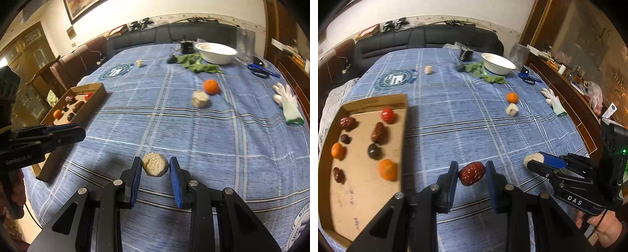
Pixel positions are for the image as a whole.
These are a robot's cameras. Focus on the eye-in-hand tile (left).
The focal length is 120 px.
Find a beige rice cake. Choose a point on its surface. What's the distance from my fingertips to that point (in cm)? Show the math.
Where the fingertips would meet: pixel (155, 162), depth: about 12.9 cm
Beige rice cake: pixel (155, 164), depth: about 11.3 cm
Ahead = object depth - fingertip depth = 11.3 - 12.9 = -1.6 cm
Right of the fingertips: about 0.0 cm
Down from the fingertips: about -0.2 cm
Straight-line distance = sqrt(ahead^2 + right^2 + down^2) = sqrt((-1.6)^2 + 0.0^2 + (-0.2)^2) = 1.6 cm
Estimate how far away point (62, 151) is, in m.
0.209
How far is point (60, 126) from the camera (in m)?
0.138
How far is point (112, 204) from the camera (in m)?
0.057
